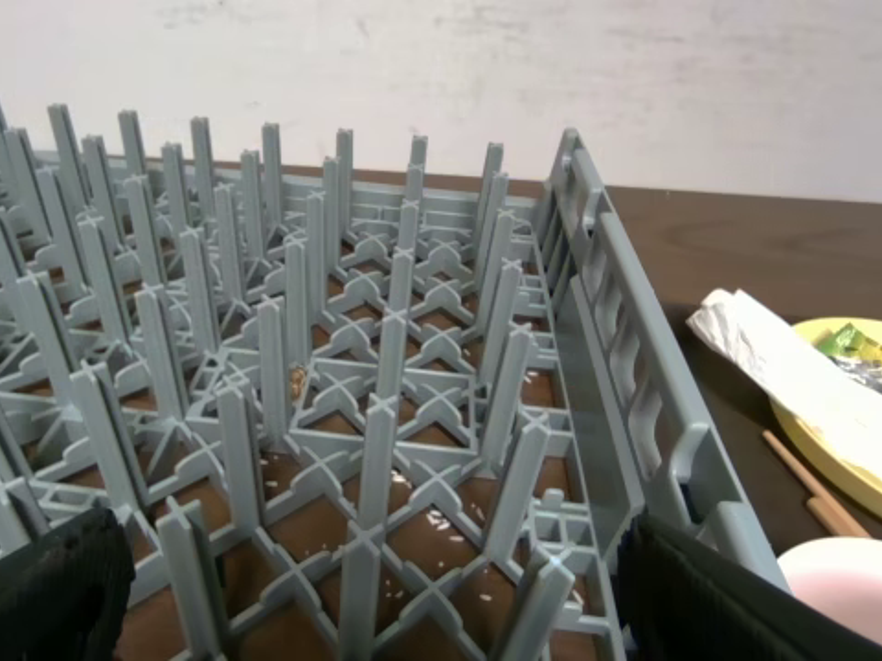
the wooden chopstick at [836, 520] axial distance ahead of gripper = 14.2 cm
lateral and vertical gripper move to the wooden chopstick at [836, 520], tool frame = 22.0 cm to the right, 13.2 cm down
